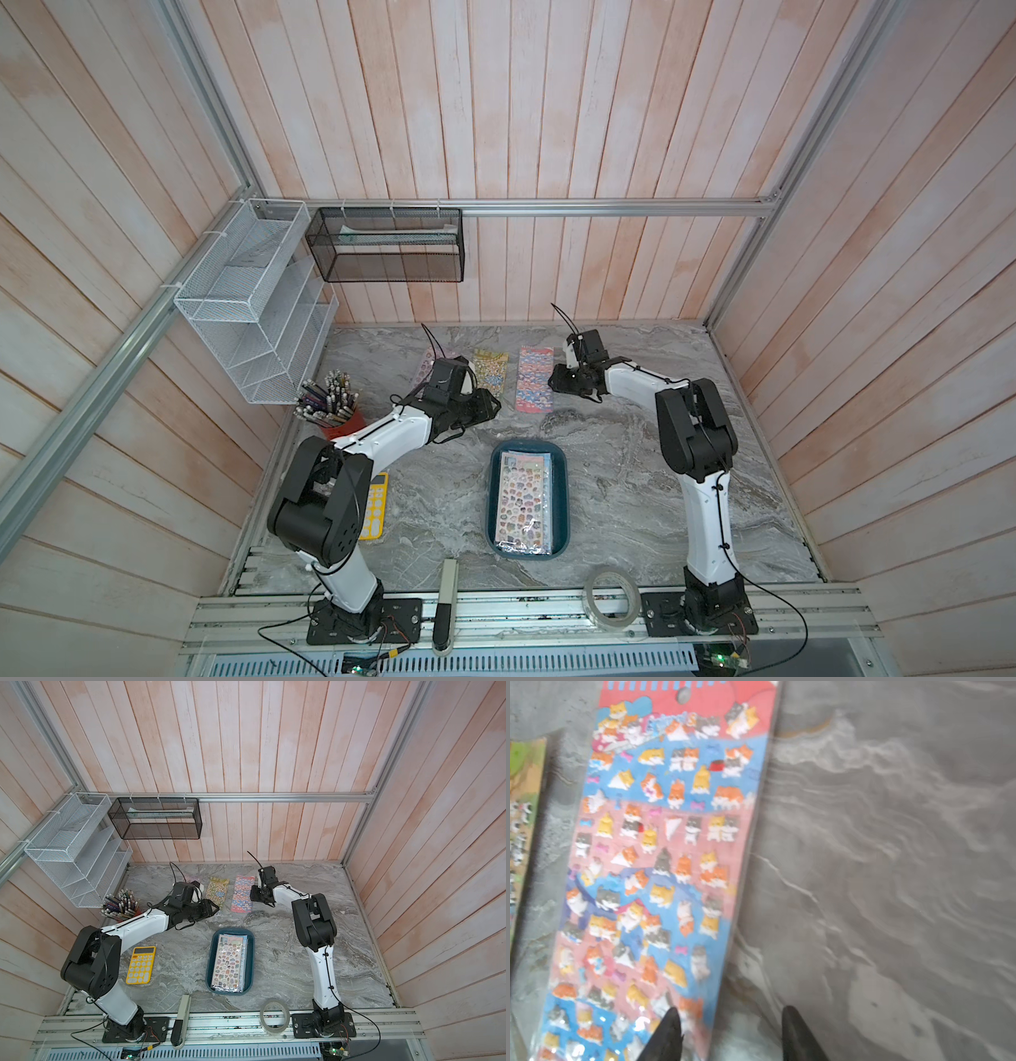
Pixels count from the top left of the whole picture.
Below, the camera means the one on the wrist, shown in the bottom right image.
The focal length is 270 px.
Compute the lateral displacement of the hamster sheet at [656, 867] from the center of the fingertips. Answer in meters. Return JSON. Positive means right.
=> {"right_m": -0.036}
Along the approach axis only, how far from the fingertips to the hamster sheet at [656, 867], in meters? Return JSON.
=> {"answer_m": 0.049}
